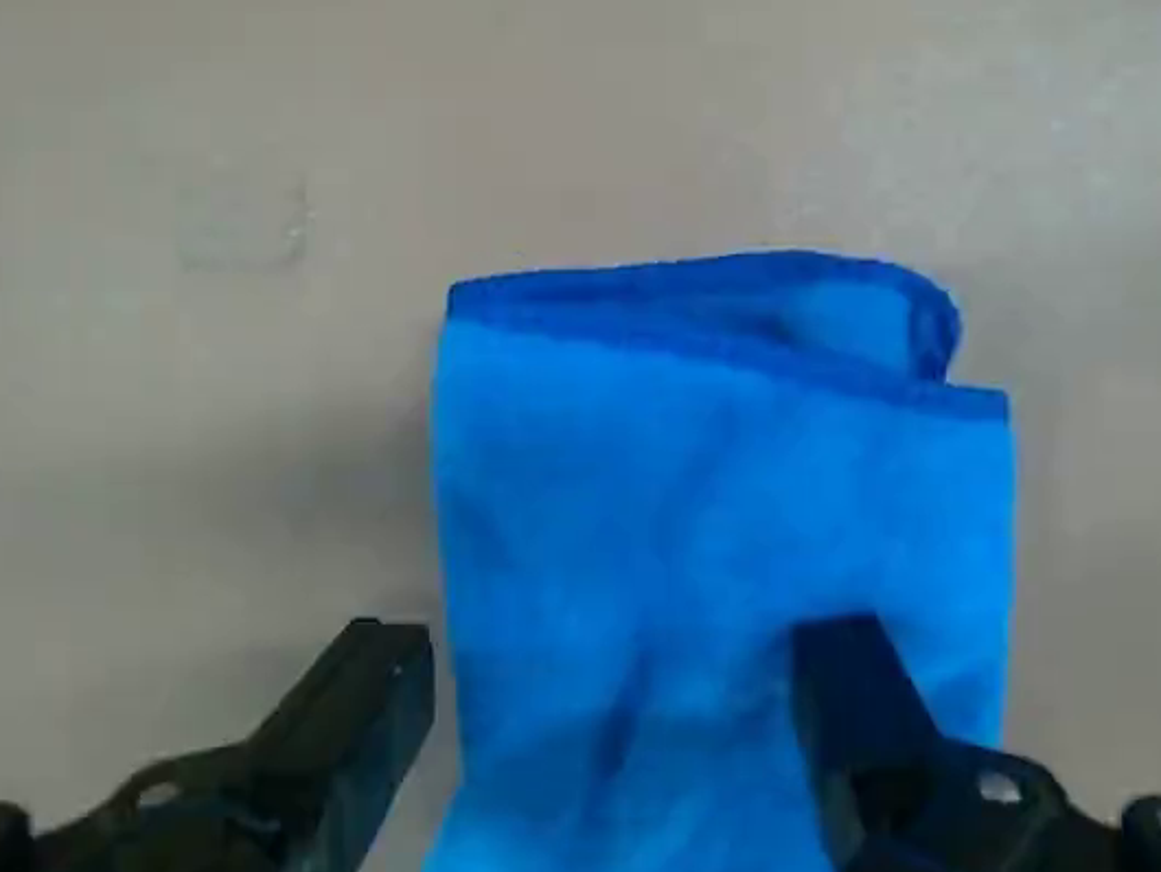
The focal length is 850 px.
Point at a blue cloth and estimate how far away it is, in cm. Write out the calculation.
Pixel: (723, 559)
Edges: (441, 565), (1010, 578)
Apparent size = √((1010 − 441)² + (578 − 565)²) = 569 px
Real size ≈ 9.8 cm
Depth = focal length × real size ÷ apparent size = 850 × 9.8 ÷ 569 = 14.6 cm
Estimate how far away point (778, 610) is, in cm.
14.3
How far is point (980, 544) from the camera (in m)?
0.143
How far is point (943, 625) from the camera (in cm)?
14.5
